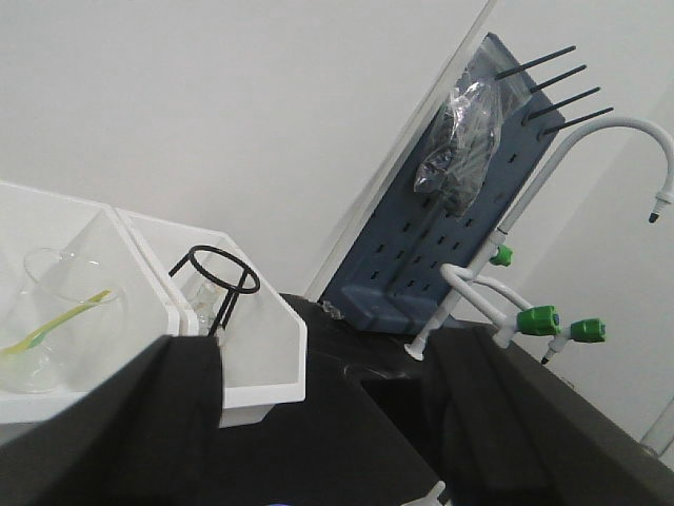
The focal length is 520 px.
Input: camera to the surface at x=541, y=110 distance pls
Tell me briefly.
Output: I'd say 39.5 inches.
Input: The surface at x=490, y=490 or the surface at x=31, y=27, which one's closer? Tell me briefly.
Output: Should be the surface at x=490, y=490.
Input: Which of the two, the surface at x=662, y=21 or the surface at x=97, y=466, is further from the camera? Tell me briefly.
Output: The surface at x=662, y=21.
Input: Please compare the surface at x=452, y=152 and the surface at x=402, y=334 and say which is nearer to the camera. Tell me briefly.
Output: The surface at x=452, y=152 is nearer the lens.
